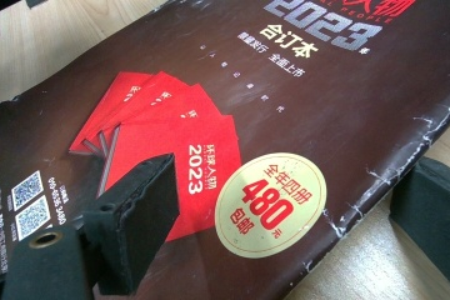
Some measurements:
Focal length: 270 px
If the dark cover located at (x=343, y=78) gets towed away from the middle of the image, which side goes first, right or left?
Right.
Suppose the photo fades out column by column, beginning on the left. Is the dark cover located at (x=343, y=78) gone before the middle of the picture?
No.
